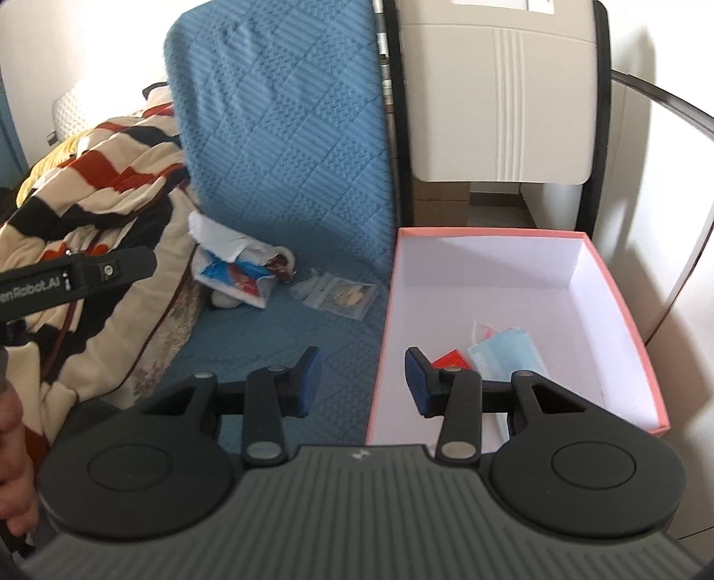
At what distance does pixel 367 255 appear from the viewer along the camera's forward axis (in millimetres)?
568

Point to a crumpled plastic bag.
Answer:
[240, 267]

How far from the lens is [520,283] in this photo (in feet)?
1.698

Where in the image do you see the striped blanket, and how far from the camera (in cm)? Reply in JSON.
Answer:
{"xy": [89, 187], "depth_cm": 54.8}

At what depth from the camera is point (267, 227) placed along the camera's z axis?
576 mm

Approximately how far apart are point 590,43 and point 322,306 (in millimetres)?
613

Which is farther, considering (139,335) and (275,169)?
(275,169)

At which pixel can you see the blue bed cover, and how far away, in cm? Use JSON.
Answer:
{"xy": [284, 147], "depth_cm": 47.7}

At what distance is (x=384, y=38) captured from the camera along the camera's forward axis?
14.11 inches

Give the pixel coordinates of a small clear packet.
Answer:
(338,295)

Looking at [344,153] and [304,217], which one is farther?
[304,217]

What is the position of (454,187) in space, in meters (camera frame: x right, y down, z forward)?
(0.281, -0.266, 0.954)

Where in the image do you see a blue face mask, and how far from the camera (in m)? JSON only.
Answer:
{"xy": [507, 352], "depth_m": 0.402}

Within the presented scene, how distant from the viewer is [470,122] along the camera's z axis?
41.4cm

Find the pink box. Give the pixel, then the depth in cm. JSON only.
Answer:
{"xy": [610, 287], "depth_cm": 34.9}

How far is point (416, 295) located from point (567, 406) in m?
0.479

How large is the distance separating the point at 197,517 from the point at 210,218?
2.013ft

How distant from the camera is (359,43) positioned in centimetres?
35.9

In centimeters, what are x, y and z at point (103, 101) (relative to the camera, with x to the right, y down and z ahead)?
(-138.8, -92.5, 116.7)

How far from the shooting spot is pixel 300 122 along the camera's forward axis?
1.476 ft

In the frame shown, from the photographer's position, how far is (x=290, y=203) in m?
0.537

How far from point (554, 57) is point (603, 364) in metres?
0.437
